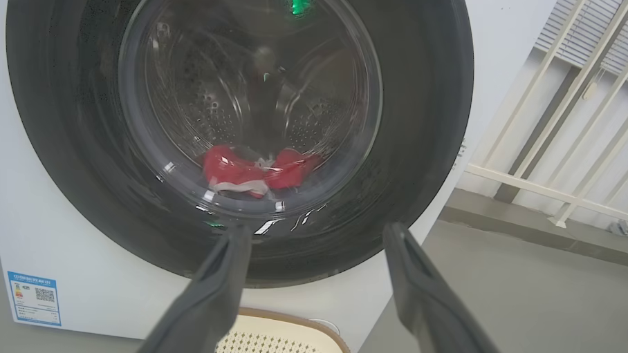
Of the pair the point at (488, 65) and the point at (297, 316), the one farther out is the point at (297, 316).
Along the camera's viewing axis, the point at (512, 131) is 146 centimeters out.
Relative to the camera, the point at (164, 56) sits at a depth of 40 centimeters.
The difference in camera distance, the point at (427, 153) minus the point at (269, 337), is -15 centimeters.
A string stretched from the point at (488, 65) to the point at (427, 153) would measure 13 centimeters.
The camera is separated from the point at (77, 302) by 50 centimeters.
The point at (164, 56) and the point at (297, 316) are 43 centimeters apart.
